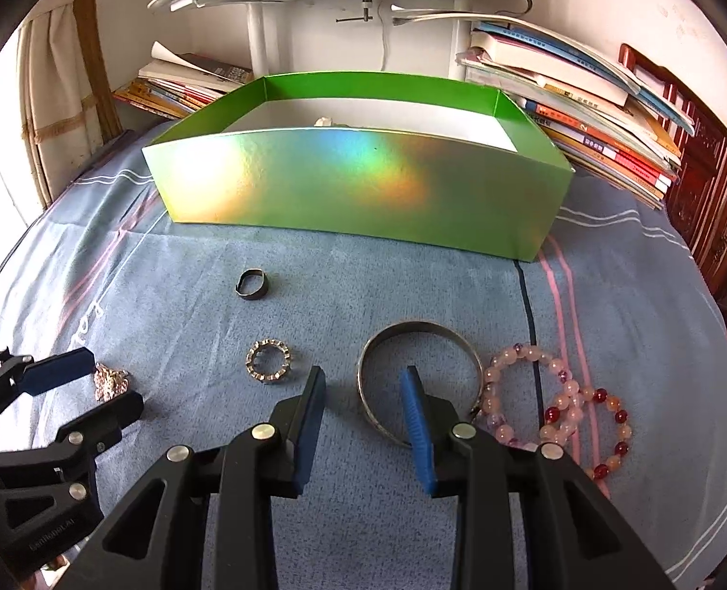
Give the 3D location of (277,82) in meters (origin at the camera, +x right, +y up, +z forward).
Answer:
(-0.100, 0.248, 0.272)

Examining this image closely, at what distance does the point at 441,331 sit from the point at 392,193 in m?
0.078

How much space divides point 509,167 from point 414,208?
5.9cm

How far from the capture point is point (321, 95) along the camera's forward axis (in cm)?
28.2

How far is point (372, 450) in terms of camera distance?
110 millimetres

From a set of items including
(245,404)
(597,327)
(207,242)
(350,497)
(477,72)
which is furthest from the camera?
(477,72)

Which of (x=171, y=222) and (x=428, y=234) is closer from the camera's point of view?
(x=428, y=234)

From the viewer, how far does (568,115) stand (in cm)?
22.4

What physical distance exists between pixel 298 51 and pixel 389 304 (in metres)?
0.564

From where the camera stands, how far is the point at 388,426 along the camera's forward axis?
4.57 inches

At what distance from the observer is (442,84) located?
249 mm

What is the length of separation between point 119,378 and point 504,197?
23.7 cm

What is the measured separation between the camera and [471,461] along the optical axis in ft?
0.206

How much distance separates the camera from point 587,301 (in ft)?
0.501

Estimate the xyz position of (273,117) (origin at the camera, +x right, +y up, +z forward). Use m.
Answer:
(-0.108, 0.215, 0.301)

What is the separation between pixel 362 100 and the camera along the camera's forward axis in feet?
0.924

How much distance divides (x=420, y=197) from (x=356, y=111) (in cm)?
20.9

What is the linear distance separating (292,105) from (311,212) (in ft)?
0.705

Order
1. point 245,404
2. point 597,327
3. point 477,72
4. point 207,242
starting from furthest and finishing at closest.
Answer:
point 477,72, point 207,242, point 597,327, point 245,404

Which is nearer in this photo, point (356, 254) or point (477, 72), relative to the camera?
point (356, 254)

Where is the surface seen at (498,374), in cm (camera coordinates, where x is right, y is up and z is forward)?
(6.4, -3.7, 12.7)

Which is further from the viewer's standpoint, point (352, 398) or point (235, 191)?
point (235, 191)

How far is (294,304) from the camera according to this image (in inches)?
6.13
